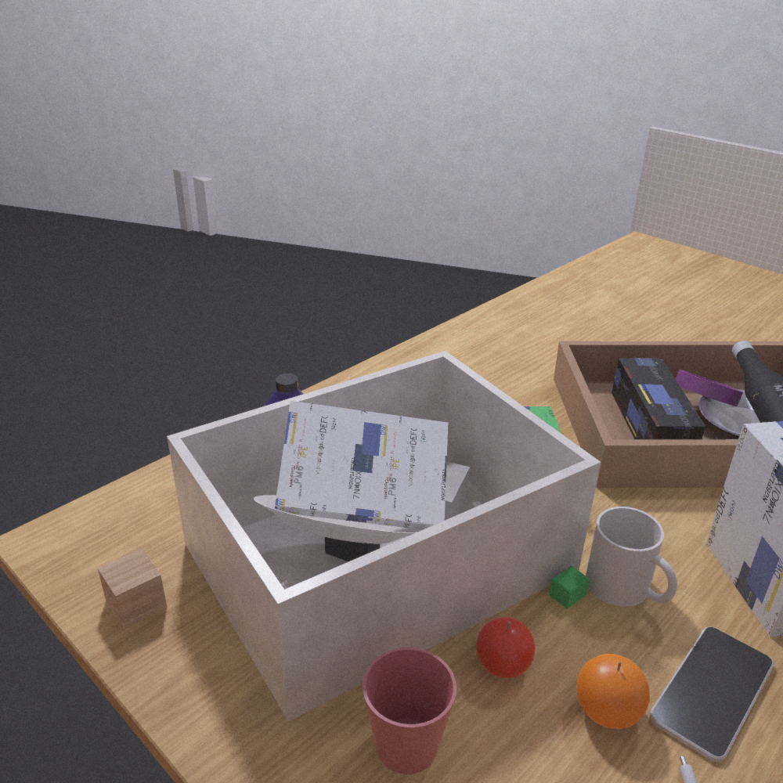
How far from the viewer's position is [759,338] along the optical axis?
59.04 inches

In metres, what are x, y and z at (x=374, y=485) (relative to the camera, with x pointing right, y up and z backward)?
(-0.019, -0.105, -0.870)

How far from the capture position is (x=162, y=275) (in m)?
3.351

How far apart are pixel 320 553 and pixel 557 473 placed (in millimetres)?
321

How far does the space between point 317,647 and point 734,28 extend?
278.2 centimetres

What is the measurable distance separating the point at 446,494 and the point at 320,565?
0.604ft

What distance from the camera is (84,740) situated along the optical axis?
1.496 metres

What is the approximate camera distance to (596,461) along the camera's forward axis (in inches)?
34.55

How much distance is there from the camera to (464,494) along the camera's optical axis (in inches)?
41.76

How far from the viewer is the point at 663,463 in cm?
108.5

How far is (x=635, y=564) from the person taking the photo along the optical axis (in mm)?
882

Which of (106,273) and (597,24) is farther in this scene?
(106,273)

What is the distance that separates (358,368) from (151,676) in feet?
2.232

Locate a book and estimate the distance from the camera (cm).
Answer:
[363, 467], 87.7 cm

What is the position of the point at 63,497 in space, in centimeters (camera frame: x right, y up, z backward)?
(-88.9, -28.7, -210.0)

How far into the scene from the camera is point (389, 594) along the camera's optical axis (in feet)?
2.547

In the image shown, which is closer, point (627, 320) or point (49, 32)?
point (627, 320)

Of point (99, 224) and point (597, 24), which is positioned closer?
point (597, 24)
